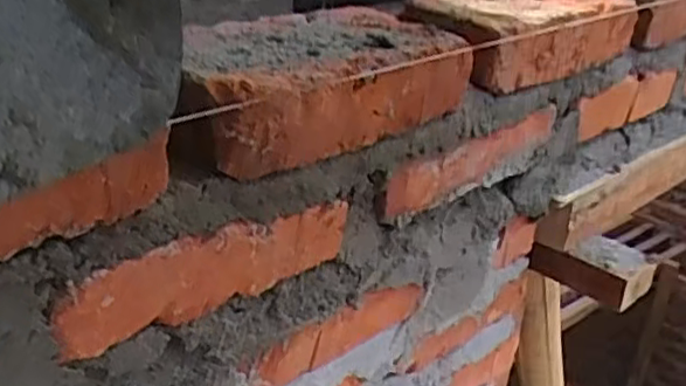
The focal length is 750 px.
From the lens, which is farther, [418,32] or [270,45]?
[418,32]

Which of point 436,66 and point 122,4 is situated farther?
point 436,66

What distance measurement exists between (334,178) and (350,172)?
13 mm

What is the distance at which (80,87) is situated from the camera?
22.0cm

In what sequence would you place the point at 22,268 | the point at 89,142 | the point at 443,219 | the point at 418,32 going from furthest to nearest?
1. the point at 443,219
2. the point at 418,32
3. the point at 22,268
4. the point at 89,142

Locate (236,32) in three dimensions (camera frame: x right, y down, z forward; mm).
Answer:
(-64, -96, 449)

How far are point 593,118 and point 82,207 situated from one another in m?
0.472

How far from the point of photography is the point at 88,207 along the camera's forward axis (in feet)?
1.071

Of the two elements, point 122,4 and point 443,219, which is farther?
point 443,219

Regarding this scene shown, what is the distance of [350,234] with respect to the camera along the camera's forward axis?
0.475 m

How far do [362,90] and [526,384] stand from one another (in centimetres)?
62.2

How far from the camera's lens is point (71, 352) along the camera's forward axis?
0.351 meters

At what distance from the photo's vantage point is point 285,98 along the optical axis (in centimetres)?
38.1

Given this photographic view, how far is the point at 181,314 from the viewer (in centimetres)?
39.3

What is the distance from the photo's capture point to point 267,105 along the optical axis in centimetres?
37.4

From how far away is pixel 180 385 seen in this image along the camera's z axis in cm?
41.0

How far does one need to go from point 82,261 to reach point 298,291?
0.516 feet

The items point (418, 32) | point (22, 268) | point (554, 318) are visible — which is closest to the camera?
point (22, 268)

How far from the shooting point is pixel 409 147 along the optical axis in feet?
1.571

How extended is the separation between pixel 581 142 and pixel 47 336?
47.9cm

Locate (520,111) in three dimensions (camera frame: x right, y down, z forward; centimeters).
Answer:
(13.0, -5.9, 55.5)

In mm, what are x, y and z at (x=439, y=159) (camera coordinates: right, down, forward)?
(65, -22, 509)

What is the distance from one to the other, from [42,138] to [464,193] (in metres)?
0.377
